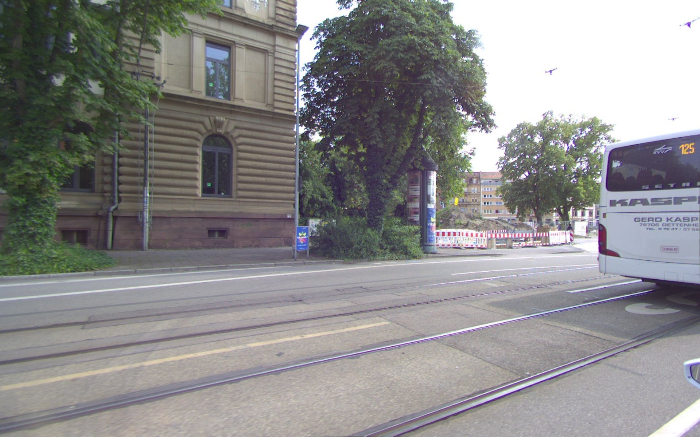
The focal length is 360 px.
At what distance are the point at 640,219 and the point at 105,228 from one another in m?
18.2

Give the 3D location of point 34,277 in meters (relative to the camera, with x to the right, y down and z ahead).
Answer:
(-8.02, 1.36, 9.04)

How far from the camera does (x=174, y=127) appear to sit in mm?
16744

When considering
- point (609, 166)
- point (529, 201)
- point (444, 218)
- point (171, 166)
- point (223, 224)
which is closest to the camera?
point (609, 166)

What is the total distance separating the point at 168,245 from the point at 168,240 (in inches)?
9.2

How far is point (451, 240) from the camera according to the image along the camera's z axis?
22280mm

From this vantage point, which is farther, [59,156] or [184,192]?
[184,192]

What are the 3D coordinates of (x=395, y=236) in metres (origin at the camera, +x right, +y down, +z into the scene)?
(1.97, 0.66, 16.34)

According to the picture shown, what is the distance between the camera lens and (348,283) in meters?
8.44

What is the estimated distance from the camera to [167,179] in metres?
16.6

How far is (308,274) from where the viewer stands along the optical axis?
9913mm

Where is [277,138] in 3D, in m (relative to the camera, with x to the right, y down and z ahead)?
(-4.06, -4.32, 19.51)

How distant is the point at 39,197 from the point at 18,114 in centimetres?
226

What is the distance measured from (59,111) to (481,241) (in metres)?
21.4

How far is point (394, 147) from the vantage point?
56.3ft

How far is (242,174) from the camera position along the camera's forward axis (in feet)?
60.5

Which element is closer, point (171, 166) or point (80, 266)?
point (80, 266)

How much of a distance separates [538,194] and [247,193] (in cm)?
5716

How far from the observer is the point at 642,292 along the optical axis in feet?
25.4

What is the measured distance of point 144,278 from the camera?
9.06 metres

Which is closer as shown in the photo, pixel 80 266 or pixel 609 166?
pixel 609 166

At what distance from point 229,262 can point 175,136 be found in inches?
321

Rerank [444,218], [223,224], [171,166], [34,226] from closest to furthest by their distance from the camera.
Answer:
[34,226]
[171,166]
[223,224]
[444,218]
